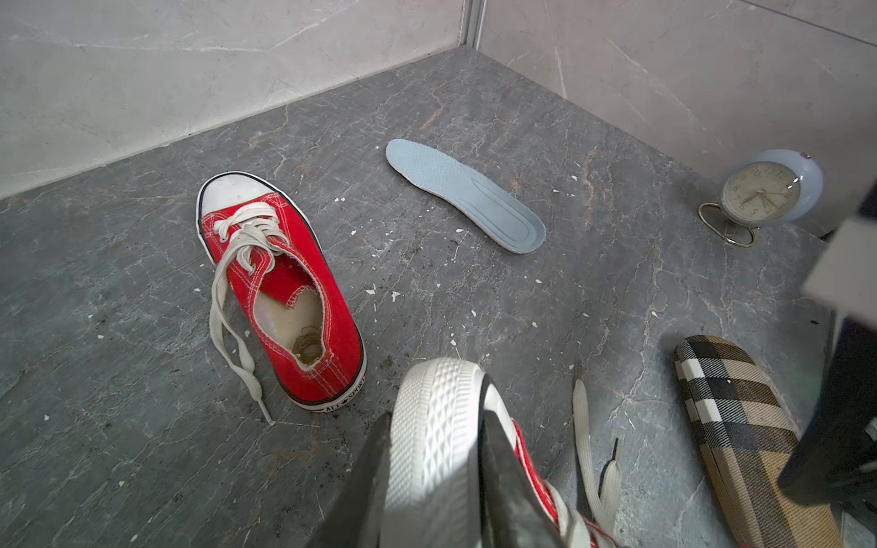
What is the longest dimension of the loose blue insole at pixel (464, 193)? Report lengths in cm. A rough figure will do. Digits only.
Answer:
24
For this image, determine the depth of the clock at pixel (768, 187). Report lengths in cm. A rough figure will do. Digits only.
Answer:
37
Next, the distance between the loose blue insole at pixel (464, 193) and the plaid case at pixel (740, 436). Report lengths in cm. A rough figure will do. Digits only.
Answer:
32
